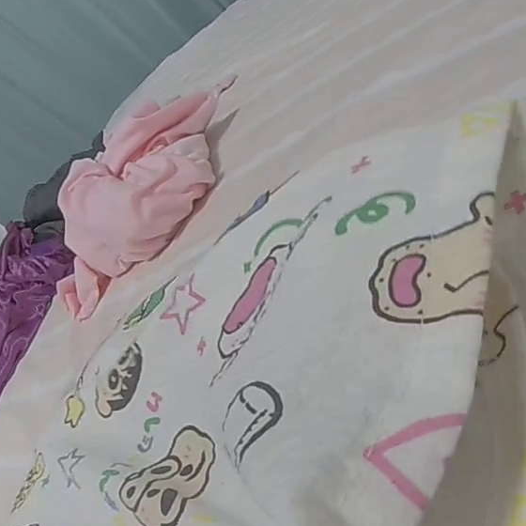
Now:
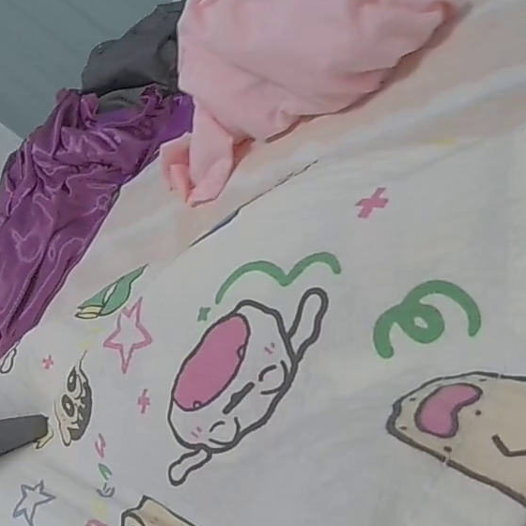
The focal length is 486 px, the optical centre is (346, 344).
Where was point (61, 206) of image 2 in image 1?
[11, 314]
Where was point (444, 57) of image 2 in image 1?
[196, 223]
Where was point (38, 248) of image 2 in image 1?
out of view
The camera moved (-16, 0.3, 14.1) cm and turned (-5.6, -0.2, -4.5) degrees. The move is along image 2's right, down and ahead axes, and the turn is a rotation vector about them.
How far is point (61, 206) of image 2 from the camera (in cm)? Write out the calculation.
Match in image 1: (11, 314)
Lens distortion: too large to triangulate
Estimated depth ≈ 41.3 cm
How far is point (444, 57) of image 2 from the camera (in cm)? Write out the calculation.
Match in image 1: (196, 223)
Lens distortion: too large to triangulate
Estimated depth ≈ 22.3 cm
